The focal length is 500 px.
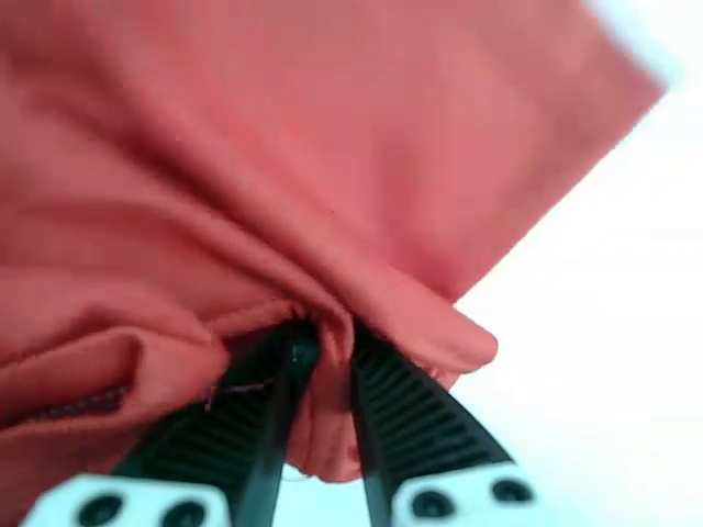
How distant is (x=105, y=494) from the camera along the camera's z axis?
2.79 inches

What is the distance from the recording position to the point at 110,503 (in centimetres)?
7.1

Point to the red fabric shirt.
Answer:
(276,166)

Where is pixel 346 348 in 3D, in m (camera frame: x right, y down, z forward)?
(0.001, 0.021, 0.113)

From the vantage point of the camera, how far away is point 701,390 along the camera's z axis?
164 mm

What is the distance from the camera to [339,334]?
115 millimetres

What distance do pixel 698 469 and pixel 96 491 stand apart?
0.206 metres

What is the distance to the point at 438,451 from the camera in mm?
82

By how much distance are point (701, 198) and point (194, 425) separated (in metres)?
0.138

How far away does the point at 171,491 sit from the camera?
71 mm

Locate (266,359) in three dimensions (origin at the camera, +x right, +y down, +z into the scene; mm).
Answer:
(-16, 22, 108)

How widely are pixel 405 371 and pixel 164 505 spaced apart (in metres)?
0.052

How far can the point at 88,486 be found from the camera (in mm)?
71

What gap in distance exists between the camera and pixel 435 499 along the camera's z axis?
0.235 feet
